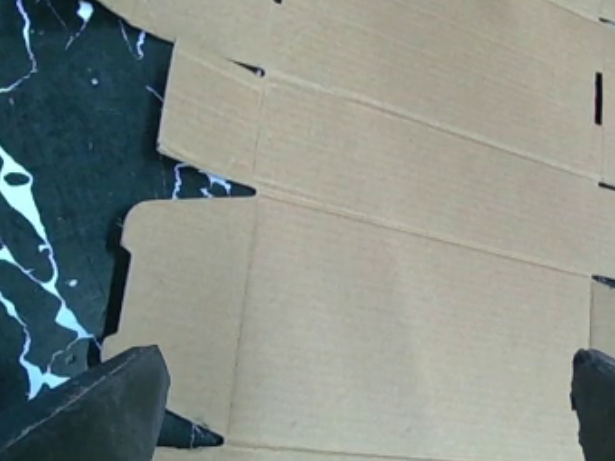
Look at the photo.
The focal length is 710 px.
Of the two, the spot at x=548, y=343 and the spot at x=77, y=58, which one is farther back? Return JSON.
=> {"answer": "spot at x=548, y=343"}
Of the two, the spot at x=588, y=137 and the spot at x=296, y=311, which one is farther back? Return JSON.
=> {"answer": "spot at x=588, y=137"}
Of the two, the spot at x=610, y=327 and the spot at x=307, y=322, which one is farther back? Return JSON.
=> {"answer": "spot at x=610, y=327"}
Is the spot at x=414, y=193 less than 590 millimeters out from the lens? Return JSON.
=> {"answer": true}
